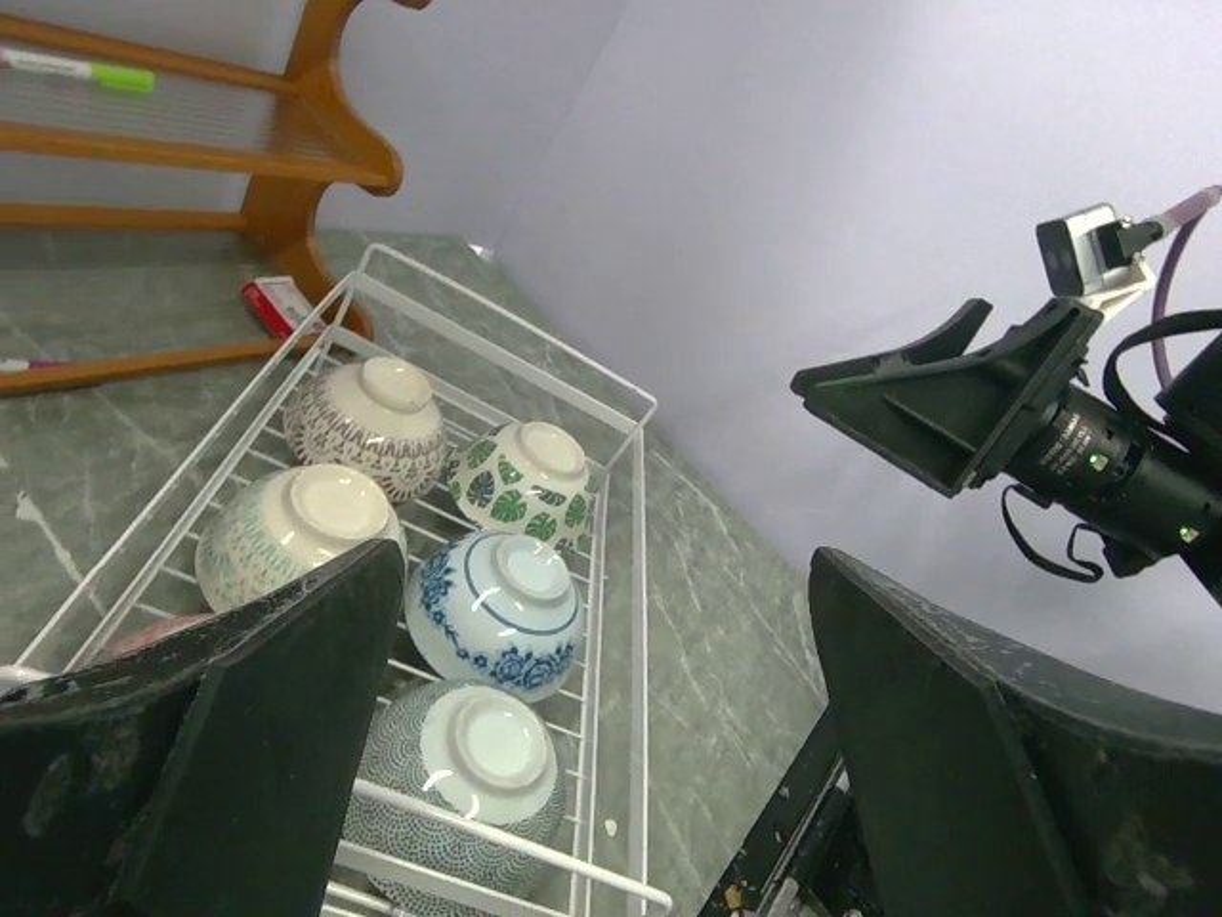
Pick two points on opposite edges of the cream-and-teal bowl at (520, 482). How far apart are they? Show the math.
Actual span ≈ 10.4 cm
Edges: (457, 455), (590, 501)
Span in the image = √((590 - 457)² + (501 - 455)²) = 141 px
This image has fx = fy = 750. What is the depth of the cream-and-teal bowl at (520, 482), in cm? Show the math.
Distance from the camera = focal length × actual span / span in the image = 750 × 10.4 / 141 = 55.3 cm
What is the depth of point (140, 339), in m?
0.545
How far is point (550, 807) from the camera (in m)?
0.353
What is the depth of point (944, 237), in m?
0.720
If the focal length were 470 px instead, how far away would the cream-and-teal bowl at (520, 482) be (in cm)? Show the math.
Distance from the camera = focal length × actual span / span in the image = 470 × 10.4 / 141 = 34.7 cm
